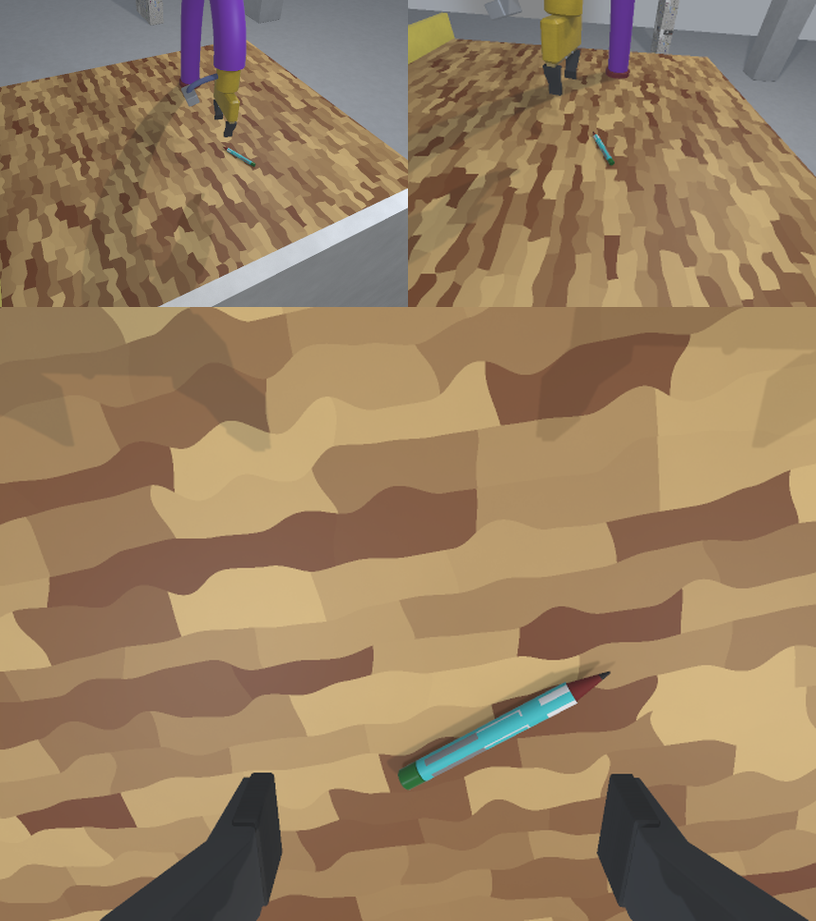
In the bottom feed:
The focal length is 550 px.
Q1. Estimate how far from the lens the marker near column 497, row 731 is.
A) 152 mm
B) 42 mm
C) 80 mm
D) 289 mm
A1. D

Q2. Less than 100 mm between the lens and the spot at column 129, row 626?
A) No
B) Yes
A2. A

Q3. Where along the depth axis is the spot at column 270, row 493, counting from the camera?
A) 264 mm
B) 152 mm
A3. A

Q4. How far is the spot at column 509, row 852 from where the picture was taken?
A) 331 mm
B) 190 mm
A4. A

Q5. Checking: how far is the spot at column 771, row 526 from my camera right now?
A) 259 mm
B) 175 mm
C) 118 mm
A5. A

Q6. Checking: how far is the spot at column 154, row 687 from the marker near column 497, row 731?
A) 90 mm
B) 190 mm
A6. B

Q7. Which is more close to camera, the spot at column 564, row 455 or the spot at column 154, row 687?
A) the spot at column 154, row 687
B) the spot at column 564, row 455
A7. B

